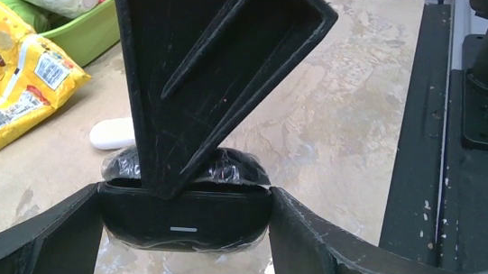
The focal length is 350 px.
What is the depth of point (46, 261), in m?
0.09
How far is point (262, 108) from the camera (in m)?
0.41
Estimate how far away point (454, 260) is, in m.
0.25
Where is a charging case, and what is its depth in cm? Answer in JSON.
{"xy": [186, 221], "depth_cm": 12.8}
